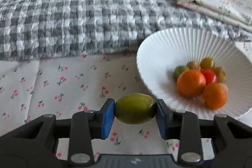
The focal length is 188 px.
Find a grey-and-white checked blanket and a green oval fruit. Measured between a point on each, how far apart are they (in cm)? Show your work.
Grey-and-white checked blanket: at (67, 8), depth ≈ 35.2 cm
Green oval fruit: at (135, 108), depth ≈ 13.9 cm
Offset in the image plane ≈ 19.5 cm
Depth offset = 35.2 - 13.9 = 21.3 cm
Distance = √(offset in the image plane² + depth offset²) = √(19.5² + 21.3²) = 28.9 cm
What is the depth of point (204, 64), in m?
0.312
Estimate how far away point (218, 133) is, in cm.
8.1
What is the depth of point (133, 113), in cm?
13.8
